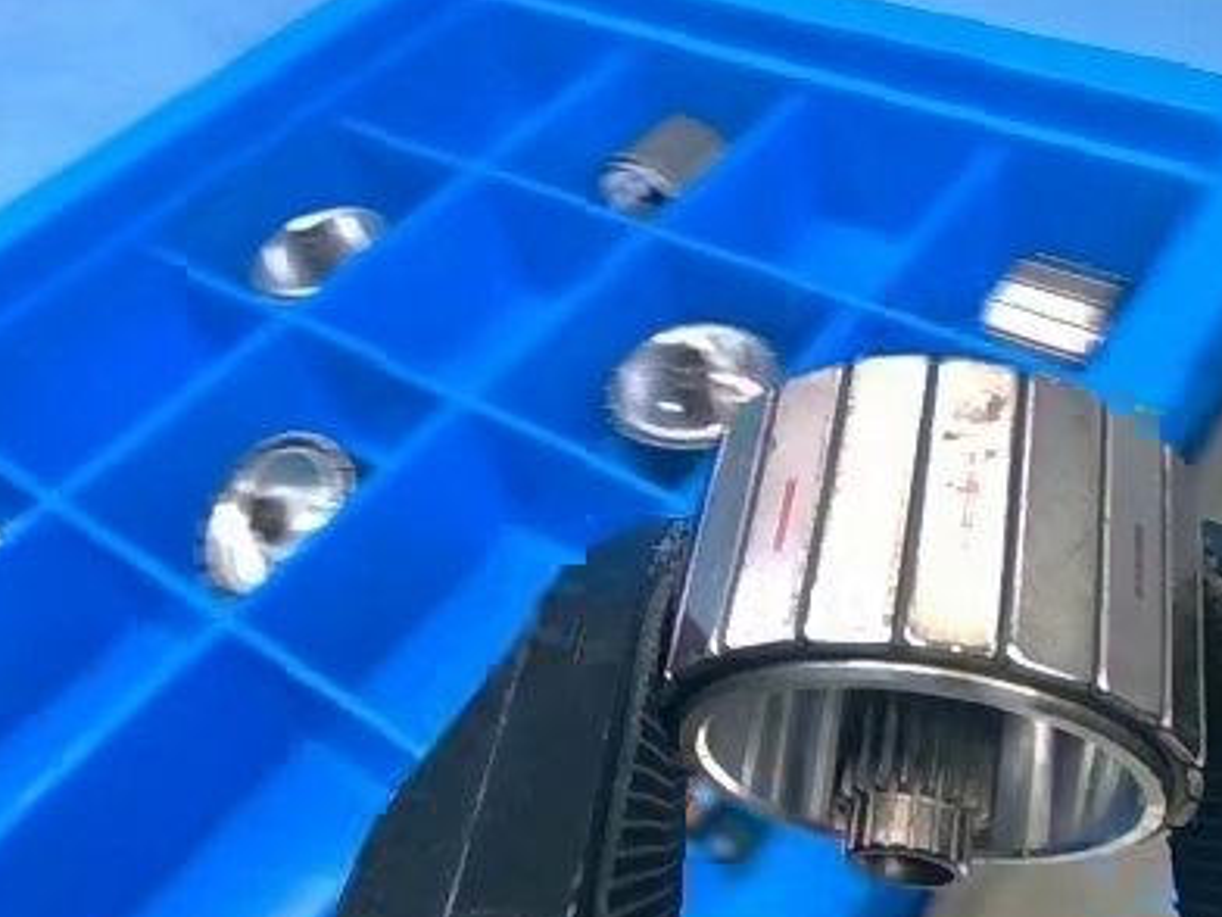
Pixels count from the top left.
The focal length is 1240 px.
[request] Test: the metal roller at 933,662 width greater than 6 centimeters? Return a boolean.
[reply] false
